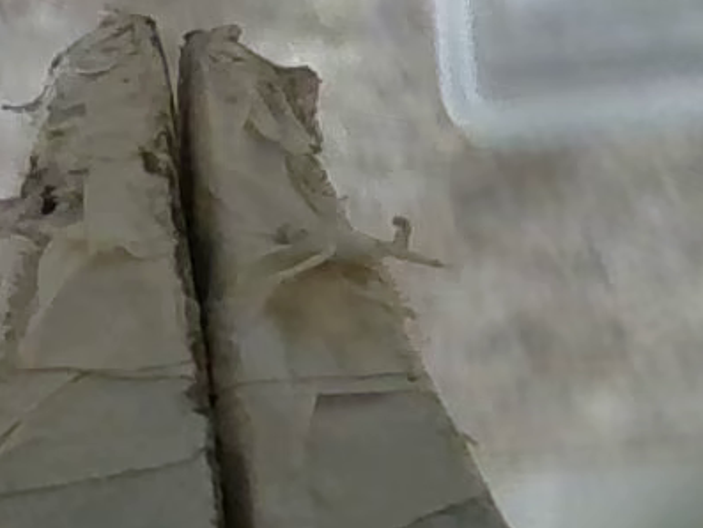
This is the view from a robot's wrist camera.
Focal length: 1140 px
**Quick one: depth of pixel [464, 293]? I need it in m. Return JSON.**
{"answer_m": 0.321}

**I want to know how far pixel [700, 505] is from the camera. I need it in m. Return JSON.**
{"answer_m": 0.378}

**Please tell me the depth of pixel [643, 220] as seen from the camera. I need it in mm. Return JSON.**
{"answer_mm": 305}

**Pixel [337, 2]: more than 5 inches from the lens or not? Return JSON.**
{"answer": true}

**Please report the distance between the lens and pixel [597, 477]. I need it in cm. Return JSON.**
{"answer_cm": 37.9}

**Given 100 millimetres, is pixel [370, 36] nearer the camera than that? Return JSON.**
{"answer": false}

